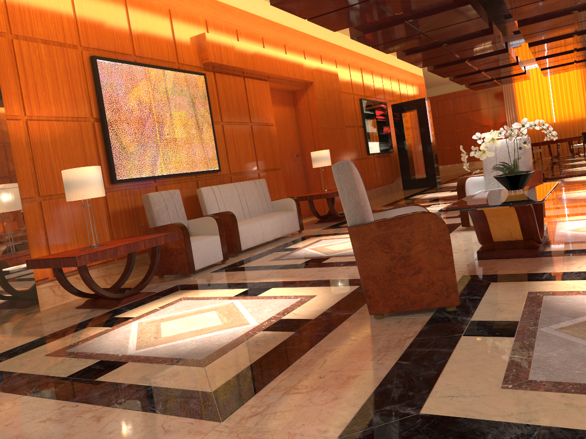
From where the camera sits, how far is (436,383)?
2052mm

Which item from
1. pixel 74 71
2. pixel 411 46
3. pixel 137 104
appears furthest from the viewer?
pixel 411 46

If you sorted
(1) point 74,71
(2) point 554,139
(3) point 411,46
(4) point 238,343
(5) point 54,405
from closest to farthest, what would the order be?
1. (5) point 54,405
2. (4) point 238,343
3. (2) point 554,139
4. (1) point 74,71
5. (3) point 411,46

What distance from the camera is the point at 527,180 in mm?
4263

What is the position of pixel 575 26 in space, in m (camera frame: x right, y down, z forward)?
(6.46, -3.96, 11.60)

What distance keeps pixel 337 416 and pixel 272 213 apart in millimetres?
5700

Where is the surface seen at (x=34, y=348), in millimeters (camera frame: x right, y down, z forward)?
(-1796, 1038, 3525)

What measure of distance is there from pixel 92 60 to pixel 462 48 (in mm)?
9103

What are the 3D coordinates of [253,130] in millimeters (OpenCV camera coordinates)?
(-655, -1147, 8468)

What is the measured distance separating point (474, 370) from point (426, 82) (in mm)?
22510

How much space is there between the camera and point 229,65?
7.81 metres

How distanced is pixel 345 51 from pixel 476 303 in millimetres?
10418

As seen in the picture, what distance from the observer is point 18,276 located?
467 centimetres

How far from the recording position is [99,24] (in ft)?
19.3

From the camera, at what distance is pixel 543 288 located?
311 centimetres

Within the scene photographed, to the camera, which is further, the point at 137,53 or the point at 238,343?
the point at 137,53

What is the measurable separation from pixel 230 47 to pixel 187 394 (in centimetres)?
647

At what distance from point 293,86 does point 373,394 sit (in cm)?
847

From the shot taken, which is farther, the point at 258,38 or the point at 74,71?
the point at 258,38

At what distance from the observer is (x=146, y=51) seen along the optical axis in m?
6.50

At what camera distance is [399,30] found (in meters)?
9.39

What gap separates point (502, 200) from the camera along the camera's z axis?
12.6 ft

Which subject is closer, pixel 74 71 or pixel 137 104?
pixel 74 71
